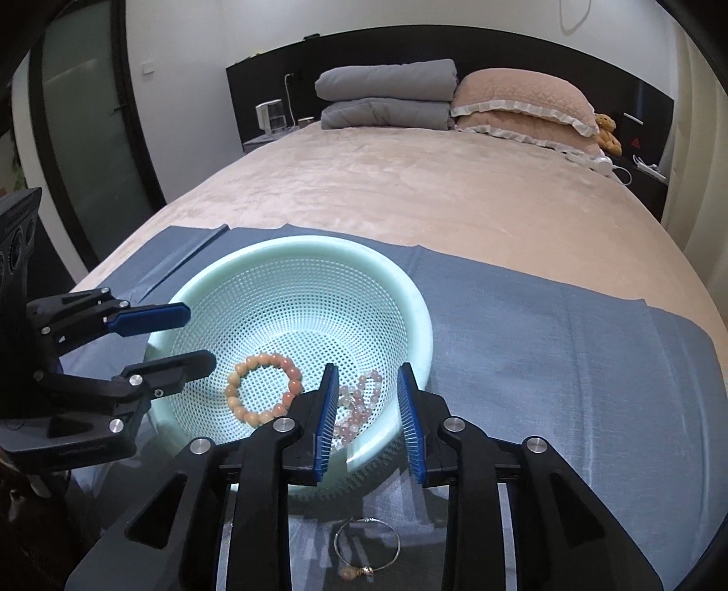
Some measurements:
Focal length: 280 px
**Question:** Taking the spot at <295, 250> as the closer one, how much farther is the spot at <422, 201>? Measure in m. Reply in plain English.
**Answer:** The spot at <422, 201> sits 0.207 m further back.

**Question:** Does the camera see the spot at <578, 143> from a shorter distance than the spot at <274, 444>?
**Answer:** Nope.

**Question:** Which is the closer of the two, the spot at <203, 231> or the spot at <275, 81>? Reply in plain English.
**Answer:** That would be the spot at <203, 231>.

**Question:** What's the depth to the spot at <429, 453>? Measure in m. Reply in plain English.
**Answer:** I'd say 0.071 m.

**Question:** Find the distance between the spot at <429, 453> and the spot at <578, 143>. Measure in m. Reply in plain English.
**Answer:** Approximately 1.266 m.

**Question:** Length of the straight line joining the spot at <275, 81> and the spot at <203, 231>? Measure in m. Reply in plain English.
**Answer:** 1.619 m

